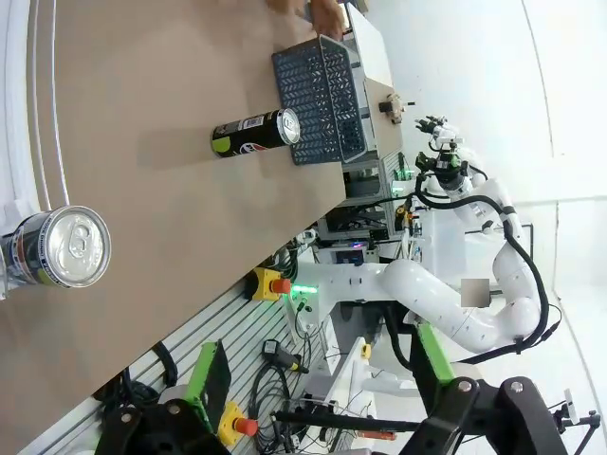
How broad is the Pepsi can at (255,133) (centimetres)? 5.6 centimeters
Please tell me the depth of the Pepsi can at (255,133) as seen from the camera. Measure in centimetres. 49.8 centimeters
